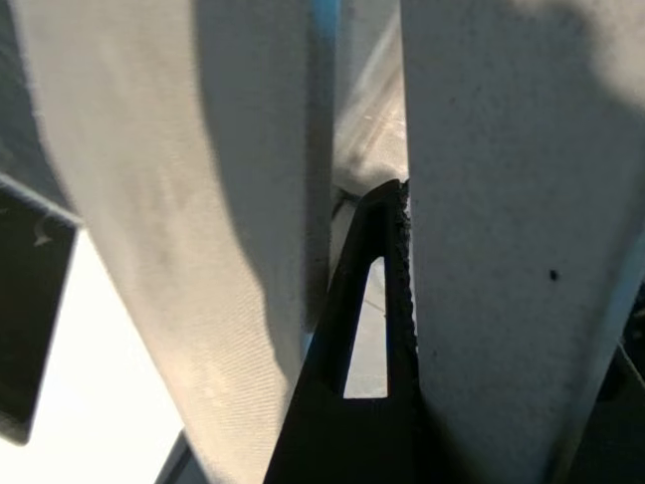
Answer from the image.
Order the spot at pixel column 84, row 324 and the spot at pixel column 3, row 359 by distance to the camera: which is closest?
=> The spot at pixel column 84, row 324 is closest.
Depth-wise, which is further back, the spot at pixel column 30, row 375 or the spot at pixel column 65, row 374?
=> Farther: the spot at pixel column 30, row 375
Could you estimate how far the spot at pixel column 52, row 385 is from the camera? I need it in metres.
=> 0.460 m.
